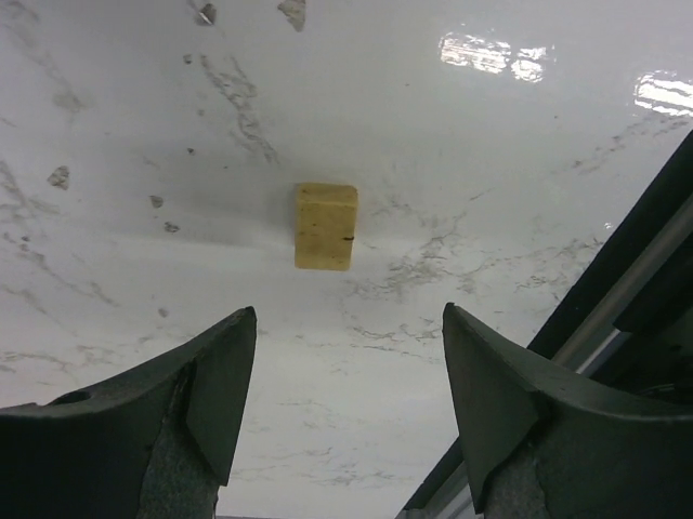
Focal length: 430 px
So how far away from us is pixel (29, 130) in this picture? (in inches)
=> 5.5 inches or so.
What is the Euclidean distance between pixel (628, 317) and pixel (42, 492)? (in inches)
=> Approximately 9.4 inches.
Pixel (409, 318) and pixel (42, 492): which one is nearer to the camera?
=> Pretty sure it's pixel (42, 492).
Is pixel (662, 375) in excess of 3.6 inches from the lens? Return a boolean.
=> true
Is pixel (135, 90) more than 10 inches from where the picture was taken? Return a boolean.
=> false
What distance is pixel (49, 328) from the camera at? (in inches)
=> 8.2 inches.
